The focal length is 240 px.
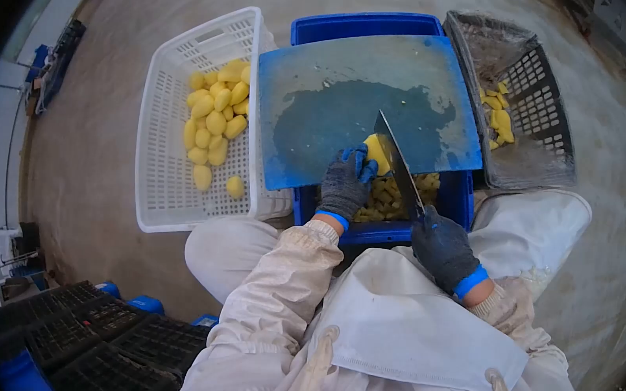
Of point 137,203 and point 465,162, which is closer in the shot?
point 465,162

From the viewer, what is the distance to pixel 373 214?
0.732 m

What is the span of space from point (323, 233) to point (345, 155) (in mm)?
143

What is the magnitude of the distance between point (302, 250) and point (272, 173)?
23.0cm

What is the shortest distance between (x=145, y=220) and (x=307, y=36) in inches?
26.51

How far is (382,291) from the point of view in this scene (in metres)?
0.284

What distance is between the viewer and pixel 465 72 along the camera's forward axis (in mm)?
446

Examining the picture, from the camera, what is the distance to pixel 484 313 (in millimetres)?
227

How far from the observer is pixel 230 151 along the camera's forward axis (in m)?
0.861

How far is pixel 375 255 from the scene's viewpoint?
0.953 feet

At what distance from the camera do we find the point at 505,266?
0.950 ft

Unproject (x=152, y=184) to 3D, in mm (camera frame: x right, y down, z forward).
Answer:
(-495, -44, 628)

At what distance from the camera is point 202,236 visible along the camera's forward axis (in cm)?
40.1

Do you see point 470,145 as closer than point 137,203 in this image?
Yes

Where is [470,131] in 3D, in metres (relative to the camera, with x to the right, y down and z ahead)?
(0.334, -0.146, 0.430)

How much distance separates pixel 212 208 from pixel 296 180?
0.523m

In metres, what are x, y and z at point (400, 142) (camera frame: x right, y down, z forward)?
(0.172, -0.110, 0.455)

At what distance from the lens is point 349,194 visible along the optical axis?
0.391 m

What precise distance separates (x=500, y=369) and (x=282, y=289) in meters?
0.268

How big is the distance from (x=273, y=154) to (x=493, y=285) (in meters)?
0.469
